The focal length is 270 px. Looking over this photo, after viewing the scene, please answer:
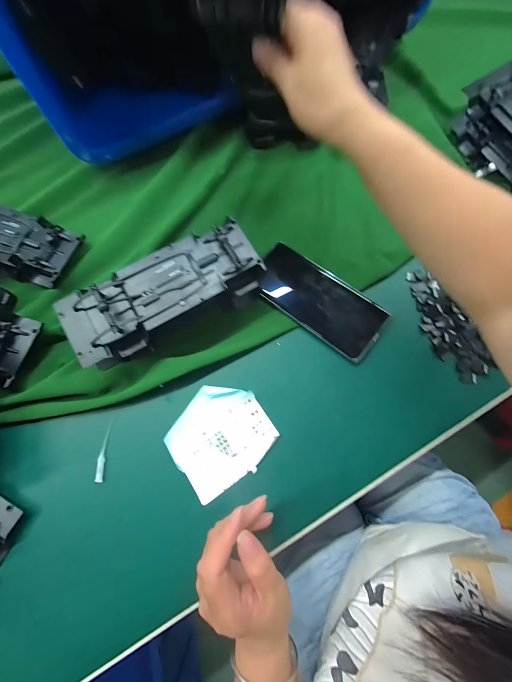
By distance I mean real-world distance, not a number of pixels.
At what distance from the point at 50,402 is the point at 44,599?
0.659 ft

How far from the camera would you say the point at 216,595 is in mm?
167

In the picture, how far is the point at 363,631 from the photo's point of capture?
0.723 ft

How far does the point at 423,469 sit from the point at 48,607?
1.551ft

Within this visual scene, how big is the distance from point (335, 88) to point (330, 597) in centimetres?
50.7

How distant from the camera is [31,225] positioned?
316mm

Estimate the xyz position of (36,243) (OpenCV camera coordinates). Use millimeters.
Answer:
(-260, -116, 312)

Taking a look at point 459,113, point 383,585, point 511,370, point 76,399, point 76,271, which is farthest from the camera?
point 459,113

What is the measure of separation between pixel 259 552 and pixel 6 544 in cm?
24.7

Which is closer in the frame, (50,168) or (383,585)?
(383,585)

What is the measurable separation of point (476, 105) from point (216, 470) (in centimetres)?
56.6

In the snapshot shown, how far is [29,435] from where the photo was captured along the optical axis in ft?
0.897

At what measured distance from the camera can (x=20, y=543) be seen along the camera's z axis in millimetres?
249

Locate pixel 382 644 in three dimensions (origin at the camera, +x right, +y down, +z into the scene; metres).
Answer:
(0.099, 0.239, 0.207)

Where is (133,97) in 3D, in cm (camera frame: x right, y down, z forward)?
(-16.6, -33.0, 36.1)

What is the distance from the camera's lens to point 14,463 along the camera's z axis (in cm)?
26.4

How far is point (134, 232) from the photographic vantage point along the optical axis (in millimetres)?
359

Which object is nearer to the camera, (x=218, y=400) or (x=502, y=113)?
(x=218, y=400)

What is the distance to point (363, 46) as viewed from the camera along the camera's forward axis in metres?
0.356

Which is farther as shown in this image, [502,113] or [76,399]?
[502,113]

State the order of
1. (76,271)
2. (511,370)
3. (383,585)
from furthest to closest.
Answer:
1. (76,271)
2. (383,585)
3. (511,370)

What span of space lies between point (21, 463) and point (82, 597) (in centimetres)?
16.9

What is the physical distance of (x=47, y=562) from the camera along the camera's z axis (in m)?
0.265
